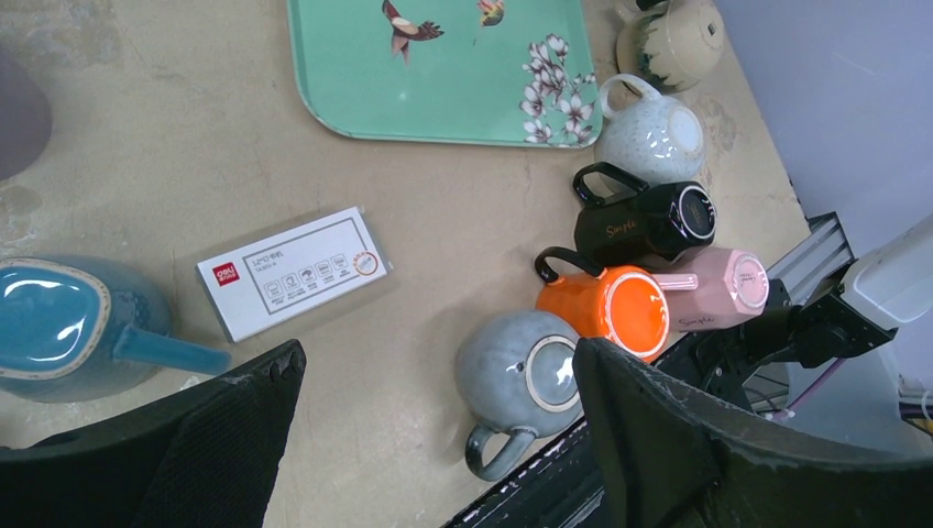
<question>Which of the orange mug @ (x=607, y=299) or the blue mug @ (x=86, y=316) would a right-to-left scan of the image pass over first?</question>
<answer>the orange mug</answer>
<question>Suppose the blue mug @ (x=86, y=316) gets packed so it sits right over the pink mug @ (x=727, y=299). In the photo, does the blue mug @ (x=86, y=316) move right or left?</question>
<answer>right</answer>
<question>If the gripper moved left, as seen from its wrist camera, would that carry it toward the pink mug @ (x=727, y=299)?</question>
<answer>no</answer>
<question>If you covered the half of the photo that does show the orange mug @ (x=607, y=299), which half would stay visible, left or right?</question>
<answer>left</answer>
